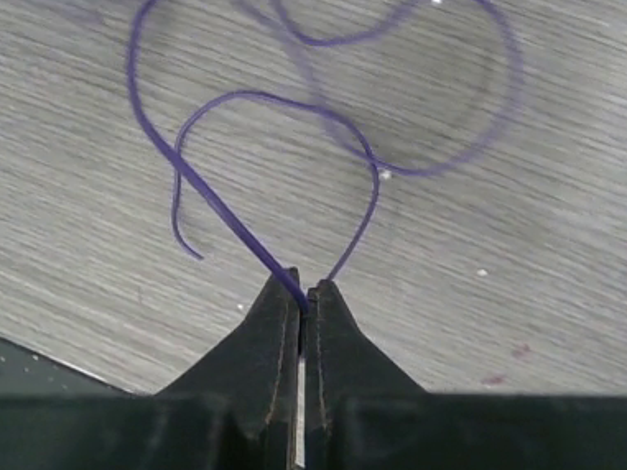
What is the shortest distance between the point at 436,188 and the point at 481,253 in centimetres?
2.9

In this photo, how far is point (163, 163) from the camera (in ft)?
0.80

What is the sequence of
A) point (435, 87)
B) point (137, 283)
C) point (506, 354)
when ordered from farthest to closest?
point (137, 283) → point (506, 354) → point (435, 87)

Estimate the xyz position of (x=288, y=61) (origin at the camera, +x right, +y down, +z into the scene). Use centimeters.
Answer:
(-0.9, -6.1, 22.3)

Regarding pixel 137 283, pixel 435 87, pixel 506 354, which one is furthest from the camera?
pixel 137 283

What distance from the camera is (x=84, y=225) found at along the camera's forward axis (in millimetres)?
256

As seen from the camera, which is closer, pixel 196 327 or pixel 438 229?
pixel 438 229

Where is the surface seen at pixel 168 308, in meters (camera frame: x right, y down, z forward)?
(-0.058, 0.029, 0.259)

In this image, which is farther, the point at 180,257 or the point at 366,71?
the point at 180,257

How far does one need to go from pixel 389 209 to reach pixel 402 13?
0.221 ft

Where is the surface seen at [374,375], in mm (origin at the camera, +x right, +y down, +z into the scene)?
(8, 19, 89)

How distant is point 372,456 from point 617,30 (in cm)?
20.6

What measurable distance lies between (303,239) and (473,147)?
0.07 metres

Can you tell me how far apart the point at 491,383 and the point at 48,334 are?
18.2 cm

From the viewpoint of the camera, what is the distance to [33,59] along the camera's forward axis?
0.790 ft

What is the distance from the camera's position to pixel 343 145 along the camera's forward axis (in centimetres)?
22.8

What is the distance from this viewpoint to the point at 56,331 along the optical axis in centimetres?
27.3

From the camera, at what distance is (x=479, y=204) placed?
22.4cm

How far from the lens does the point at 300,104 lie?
0.23m

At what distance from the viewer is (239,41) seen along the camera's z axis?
0.736ft

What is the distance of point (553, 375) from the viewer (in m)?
0.24

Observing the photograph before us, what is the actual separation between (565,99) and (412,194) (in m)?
0.06
